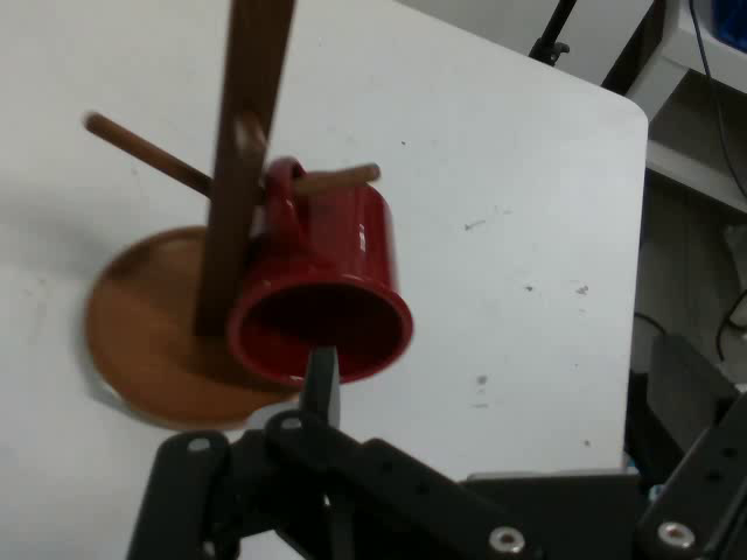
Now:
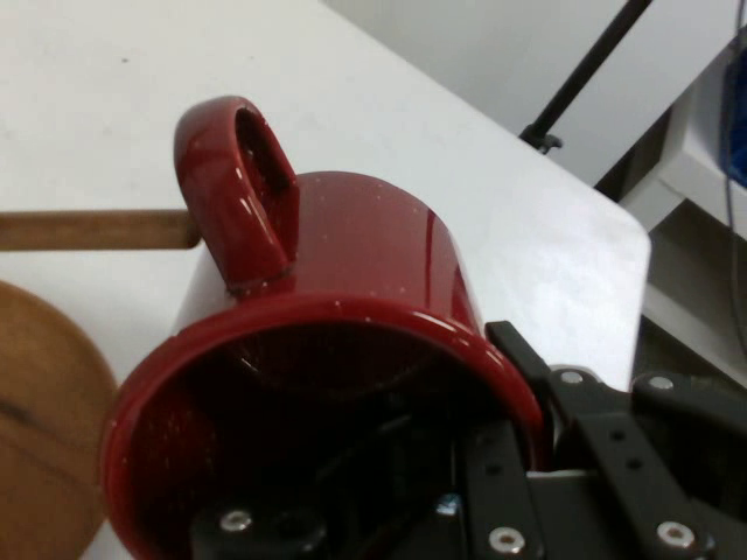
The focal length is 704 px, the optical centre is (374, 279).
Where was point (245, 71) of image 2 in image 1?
[317, 56]
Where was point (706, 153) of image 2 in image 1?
[700, 25]
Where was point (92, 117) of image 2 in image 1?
hidden
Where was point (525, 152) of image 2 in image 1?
[535, 67]
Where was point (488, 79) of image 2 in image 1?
[496, 1]
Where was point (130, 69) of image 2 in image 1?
hidden
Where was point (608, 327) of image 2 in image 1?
[619, 191]
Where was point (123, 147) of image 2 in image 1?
hidden
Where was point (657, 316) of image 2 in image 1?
[684, 179]
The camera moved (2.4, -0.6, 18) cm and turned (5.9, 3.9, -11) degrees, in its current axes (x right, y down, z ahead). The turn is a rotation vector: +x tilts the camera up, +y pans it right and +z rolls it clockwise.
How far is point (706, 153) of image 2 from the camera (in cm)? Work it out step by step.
In image 1: (700, 25)
Lens distortion: small
Corrected for the turn = (700, 25) rotated by (-5.9, -3.9, 11) degrees = (669, 168)
Shift in x = 669 - 706 = -37 px
Pixels from centre = 669 - 374 = 295 px
Depth = (focal length * move right - pixels from centre * move ahead) / shift = (704 * 2.4 - 295 * 18) / (-37) = (1689.6 - 5310) / (-37) = -3620.4 / (-37) = 97.8 cm
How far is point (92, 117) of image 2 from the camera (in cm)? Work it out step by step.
In image 1: hidden, so can't triangulate
Estimated depth ~ 39.7 cm
